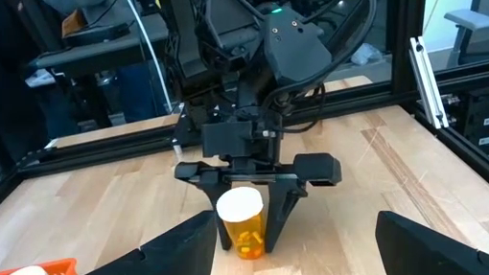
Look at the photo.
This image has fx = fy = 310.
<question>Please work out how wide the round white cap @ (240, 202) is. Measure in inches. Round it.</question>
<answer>Something like 2 in.</answer>
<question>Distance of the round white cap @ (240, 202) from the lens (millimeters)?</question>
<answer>Approximately 307 mm.</answer>
